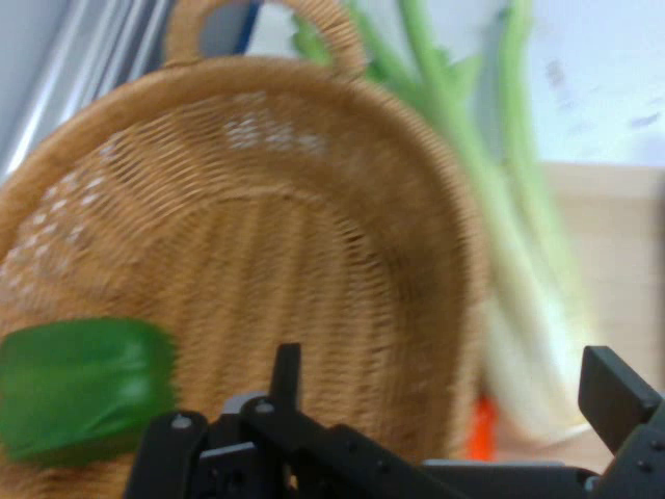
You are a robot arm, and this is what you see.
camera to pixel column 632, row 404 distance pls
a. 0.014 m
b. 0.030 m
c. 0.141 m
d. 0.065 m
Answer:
c
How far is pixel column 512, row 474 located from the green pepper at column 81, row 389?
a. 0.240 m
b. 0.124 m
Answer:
a
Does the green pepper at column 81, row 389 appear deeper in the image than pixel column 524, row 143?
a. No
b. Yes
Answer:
a
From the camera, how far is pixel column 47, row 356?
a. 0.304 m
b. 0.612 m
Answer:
a
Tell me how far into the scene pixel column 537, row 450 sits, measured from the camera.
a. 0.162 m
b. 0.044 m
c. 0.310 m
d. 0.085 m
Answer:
c
